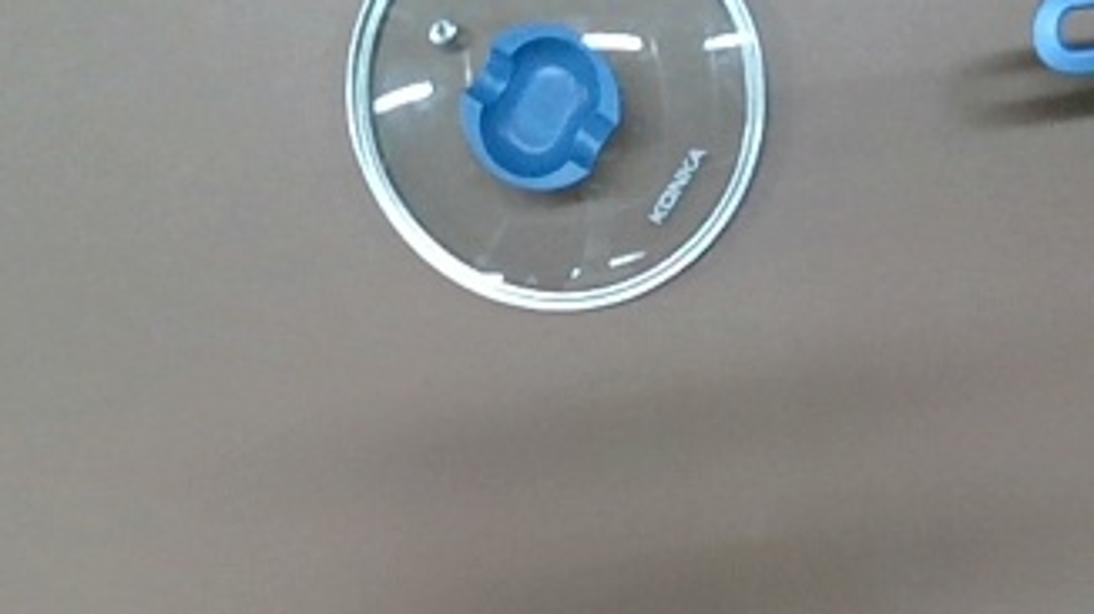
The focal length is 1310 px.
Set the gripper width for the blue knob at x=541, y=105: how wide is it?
5.3 cm
